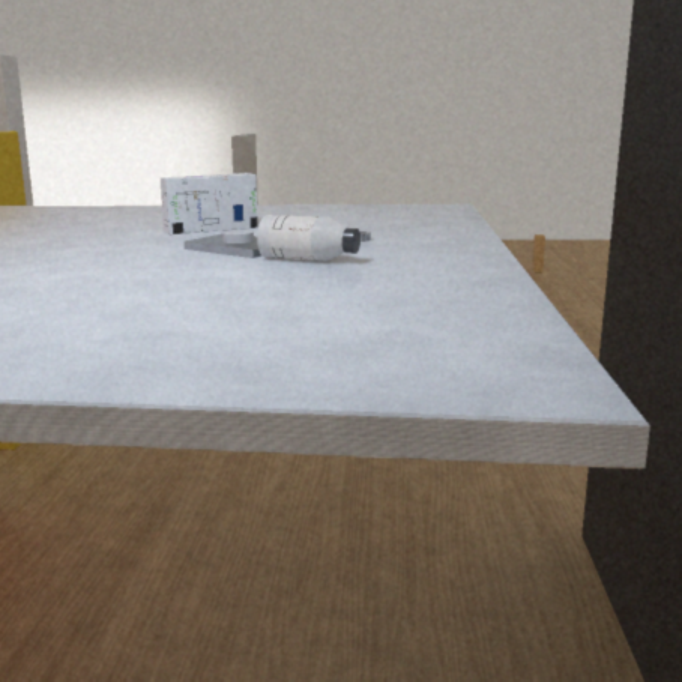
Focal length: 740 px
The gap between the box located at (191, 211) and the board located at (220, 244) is 94 mm.
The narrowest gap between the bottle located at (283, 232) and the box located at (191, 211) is 227 mm.
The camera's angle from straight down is 73 deg.
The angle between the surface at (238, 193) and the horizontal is 90 deg.
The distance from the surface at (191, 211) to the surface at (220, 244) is 184 mm.
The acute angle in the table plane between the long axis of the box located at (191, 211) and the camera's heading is 64 deg.
